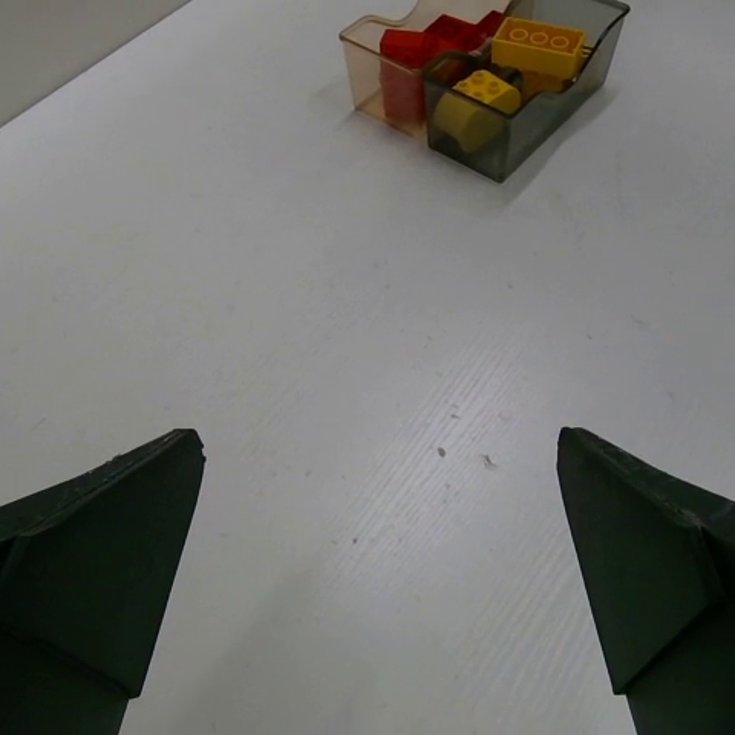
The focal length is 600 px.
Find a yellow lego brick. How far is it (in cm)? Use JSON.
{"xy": [466, 121], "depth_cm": 42.6}
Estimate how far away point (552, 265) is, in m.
0.414
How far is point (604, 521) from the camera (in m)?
0.118
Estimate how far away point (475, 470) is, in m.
0.344
